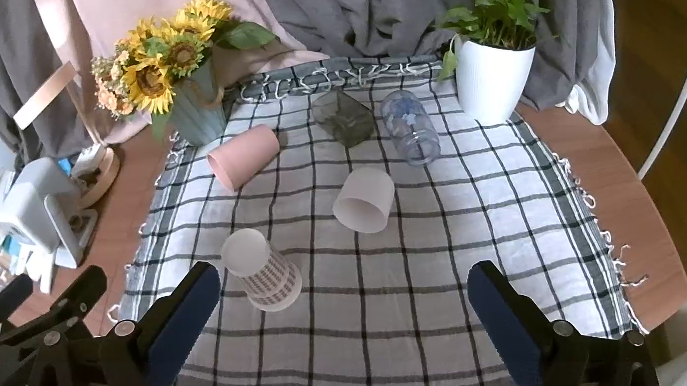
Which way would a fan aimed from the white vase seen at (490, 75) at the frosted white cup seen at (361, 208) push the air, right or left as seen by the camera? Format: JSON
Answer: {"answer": "left"}
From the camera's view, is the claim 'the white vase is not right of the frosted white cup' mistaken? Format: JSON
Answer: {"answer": "yes"}
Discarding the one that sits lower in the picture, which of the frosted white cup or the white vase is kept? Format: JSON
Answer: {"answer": "the white vase"}
